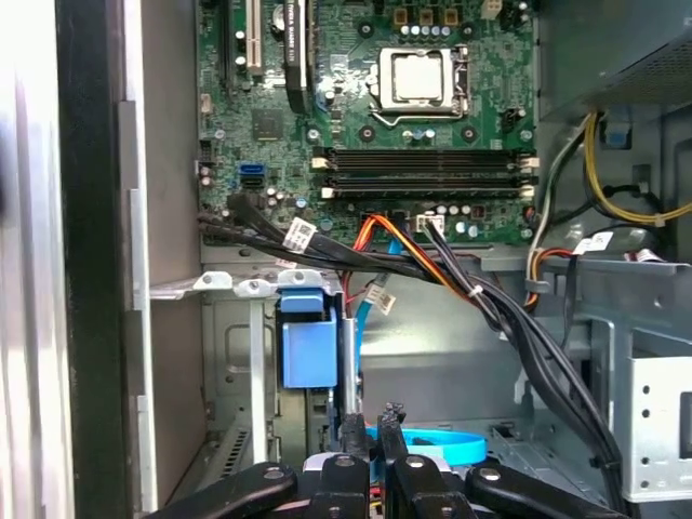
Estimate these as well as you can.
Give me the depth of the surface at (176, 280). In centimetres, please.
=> It's roughly 25.5 centimetres from the lens.
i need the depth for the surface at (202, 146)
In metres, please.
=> Roughly 0.298 metres.
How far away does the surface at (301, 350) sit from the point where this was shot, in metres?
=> Roughly 0.172 metres.
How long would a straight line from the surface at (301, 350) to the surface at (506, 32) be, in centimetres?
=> The distance is about 28.5 centimetres.
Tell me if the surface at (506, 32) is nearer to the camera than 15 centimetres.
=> No.
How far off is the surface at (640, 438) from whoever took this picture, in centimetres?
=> The depth is 17.6 centimetres.
